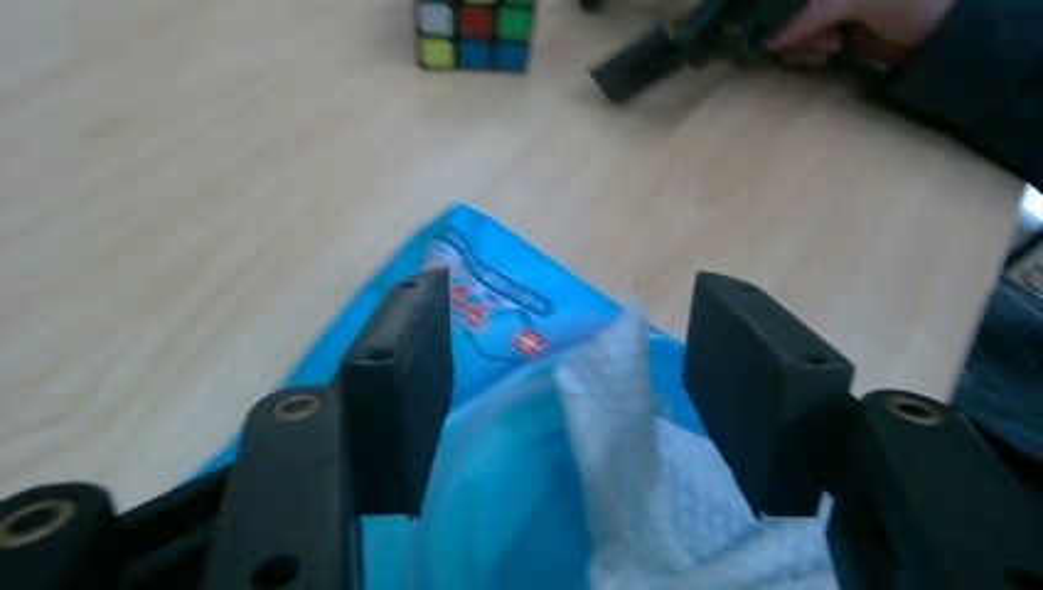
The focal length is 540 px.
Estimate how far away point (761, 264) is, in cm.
23.7
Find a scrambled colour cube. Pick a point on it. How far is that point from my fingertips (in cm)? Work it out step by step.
Where the fingertips would meet: at (567, 331), depth ≈ 11.4 cm
Scrambled colour cube: at (473, 30), depth ≈ 25.4 cm
Ahead = object depth - fingertip depth = 25.4 - 11.4 = 14.0 cm
Right of the fingertips ≈ -3.3 cm
Down from the fingertips ≈ -13.4 cm
Distance = sqrt(ahead^2 + right^2 + down^2) = sqrt(14.0^2 + (-3.3)^2 + (-13.4)^2) = 19.7 cm
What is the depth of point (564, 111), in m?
0.268
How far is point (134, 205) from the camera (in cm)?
21.7
